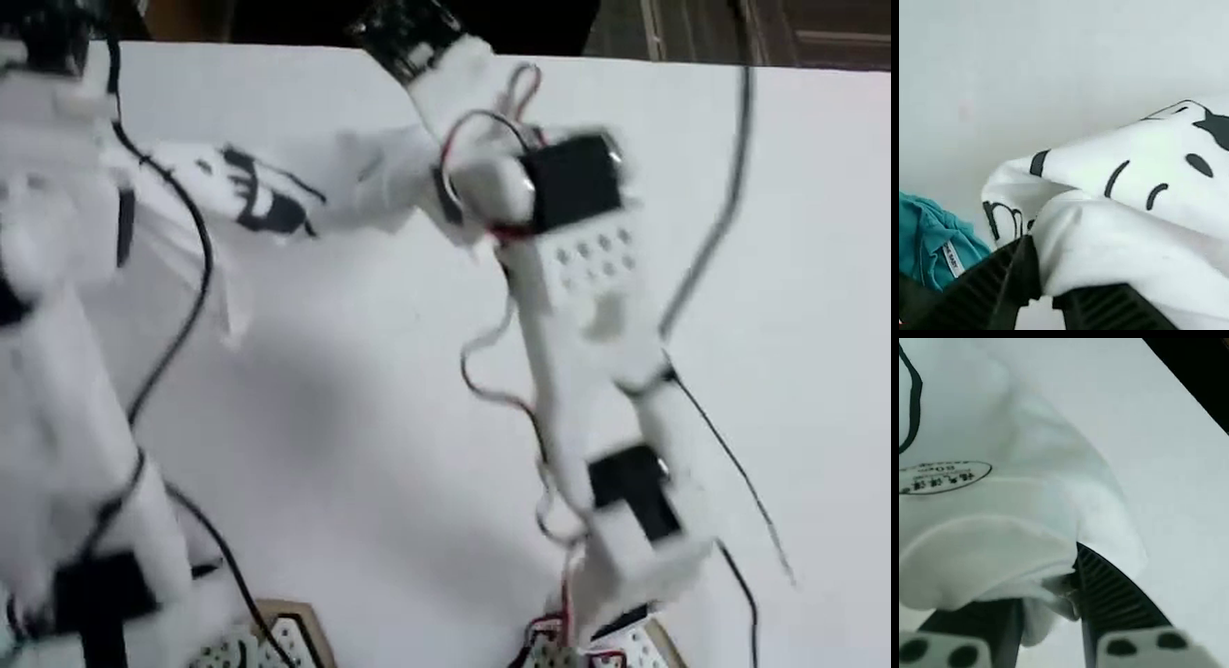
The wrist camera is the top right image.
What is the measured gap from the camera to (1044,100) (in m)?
0.396

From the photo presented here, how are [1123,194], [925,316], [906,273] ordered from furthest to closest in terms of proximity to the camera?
1. [906,273]
2. [1123,194]
3. [925,316]

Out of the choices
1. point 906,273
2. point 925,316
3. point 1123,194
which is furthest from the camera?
point 906,273

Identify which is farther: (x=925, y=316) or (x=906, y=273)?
(x=906, y=273)

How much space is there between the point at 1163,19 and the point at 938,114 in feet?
0.720

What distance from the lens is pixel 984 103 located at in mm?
406

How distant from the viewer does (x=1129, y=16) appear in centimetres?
40.2

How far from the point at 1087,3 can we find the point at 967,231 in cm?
23.6

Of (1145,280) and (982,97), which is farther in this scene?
(982,97)

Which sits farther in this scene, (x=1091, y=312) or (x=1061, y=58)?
(x=1061, y=58)

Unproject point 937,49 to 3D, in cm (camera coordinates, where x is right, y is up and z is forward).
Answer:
(-12.4, 11.2, 43.4)

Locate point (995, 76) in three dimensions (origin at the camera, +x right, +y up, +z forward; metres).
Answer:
(-0.064, 0.082, 0.412)

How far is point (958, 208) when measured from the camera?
0.378 metres

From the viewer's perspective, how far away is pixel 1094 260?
0.378 ft

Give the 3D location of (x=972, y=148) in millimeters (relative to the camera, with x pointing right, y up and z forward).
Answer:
(-82, 15, 394)

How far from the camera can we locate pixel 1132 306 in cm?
10.1

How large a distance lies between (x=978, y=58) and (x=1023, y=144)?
101mm

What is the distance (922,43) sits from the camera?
440 mm

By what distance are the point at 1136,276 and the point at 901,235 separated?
0.287 m

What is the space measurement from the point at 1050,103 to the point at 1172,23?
126 millimetres

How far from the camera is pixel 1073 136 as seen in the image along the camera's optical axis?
38.2 cm

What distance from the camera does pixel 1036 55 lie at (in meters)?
0.411

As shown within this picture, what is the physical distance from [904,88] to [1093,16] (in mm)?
192
